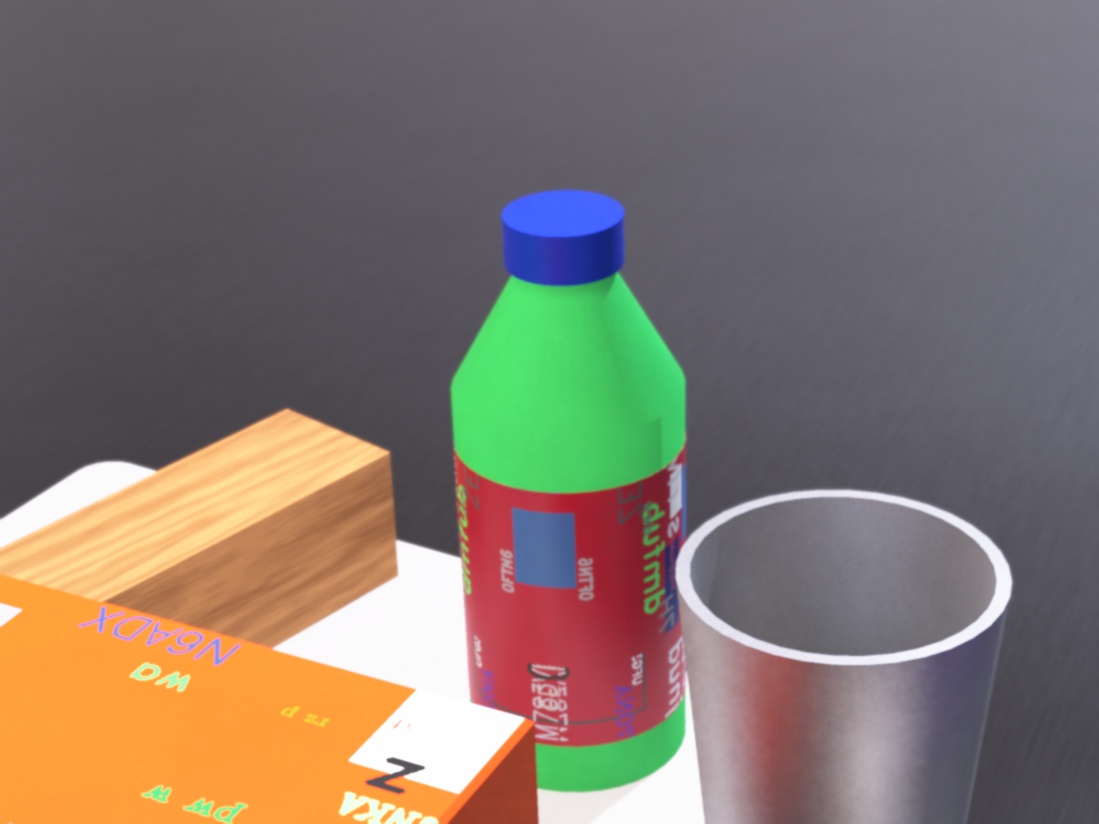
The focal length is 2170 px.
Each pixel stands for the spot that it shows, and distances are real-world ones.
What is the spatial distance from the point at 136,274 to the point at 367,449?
0.276 m

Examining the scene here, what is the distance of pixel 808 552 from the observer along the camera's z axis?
49.5 cm

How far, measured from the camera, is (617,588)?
553 millimetres

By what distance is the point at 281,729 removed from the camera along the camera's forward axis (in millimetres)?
280

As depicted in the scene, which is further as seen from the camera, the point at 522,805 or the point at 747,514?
the point at 747,514

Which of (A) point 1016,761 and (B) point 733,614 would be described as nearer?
(B) point 733,614

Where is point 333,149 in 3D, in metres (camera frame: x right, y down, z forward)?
(-0.102, -0.124, 1.029)

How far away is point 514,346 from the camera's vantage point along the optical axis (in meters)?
0.536

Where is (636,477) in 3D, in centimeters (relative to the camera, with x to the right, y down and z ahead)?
(2.2, 1.6, 54.2)

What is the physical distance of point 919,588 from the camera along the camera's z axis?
49.0 centimetres

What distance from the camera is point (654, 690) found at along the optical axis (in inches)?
22.64

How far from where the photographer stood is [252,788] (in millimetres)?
269

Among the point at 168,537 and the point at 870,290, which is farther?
the point at 870,290

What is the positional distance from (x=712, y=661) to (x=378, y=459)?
22.9cm

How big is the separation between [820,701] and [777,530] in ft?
0.207

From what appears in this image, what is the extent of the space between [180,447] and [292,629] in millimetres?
136

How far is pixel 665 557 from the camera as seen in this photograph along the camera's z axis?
0.560 m
